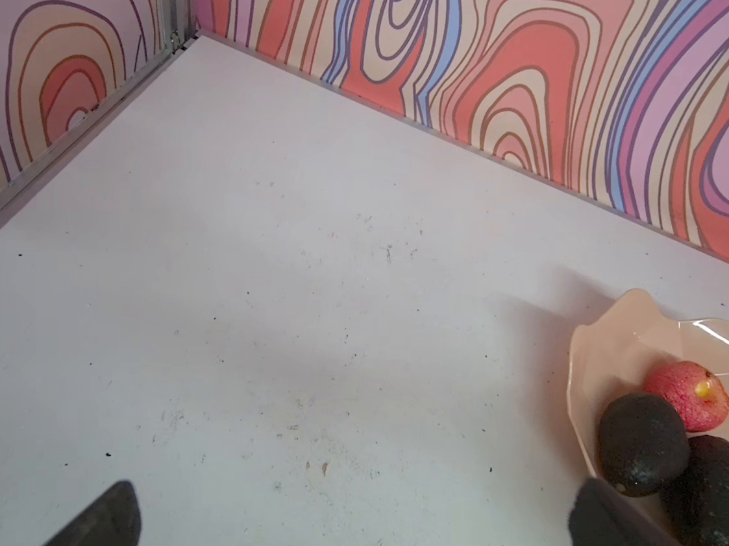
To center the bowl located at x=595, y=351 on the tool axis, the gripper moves 8.7 inches right and 6.1 inches down.
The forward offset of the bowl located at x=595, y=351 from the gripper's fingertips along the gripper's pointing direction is 9.8 inches.
